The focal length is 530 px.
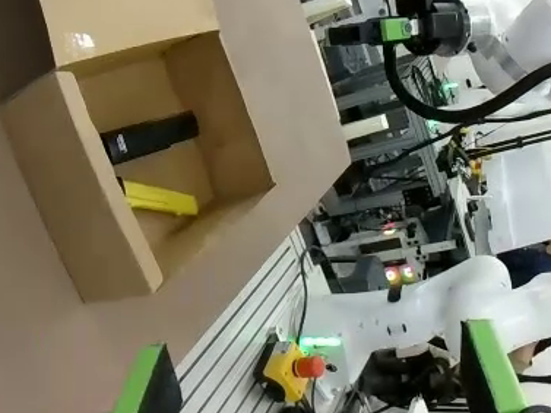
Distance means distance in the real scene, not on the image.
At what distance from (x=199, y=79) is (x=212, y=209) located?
0.14m

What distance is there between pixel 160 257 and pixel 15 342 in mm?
157

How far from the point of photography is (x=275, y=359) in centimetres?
85.1

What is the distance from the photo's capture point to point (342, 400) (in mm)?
1080

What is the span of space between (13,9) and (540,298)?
0.80 meters

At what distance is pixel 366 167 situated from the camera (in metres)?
2.71

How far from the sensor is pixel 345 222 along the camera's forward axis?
274.6cm

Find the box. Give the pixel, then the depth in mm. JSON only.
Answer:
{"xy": [82, 187], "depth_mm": 374}

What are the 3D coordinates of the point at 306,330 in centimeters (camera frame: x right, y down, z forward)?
(5.6, 23.1, 96.7)

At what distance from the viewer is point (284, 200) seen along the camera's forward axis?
77.3 cm

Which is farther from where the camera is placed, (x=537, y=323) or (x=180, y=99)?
(x=537, y=323)

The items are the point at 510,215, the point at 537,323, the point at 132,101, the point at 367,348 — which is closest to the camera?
the point at 132,101

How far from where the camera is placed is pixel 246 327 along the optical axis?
0.85m

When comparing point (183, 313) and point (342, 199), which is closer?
point (183, 313)

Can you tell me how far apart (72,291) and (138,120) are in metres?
0.19

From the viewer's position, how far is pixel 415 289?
90.5 cm

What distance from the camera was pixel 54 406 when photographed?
1.252 feet

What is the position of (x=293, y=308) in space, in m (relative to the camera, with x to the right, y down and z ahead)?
(0.032, 0.194, 0.992)
